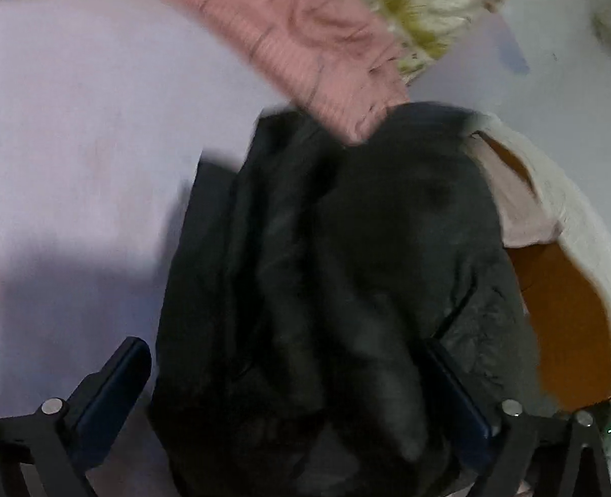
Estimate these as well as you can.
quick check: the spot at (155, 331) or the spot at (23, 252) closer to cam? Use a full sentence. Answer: Between the spot at (23, 252) and the spot at (155, 331), the nearer to the camera turns out to be the spot at (23, 252).
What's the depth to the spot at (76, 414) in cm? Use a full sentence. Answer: From the lens, the spot at (76, 414) is about 5.3 cm away.
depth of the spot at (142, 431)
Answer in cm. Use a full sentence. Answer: The spot at (142, 431) sits 9.8 cm from the camera.
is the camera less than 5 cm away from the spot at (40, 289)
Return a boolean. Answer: False
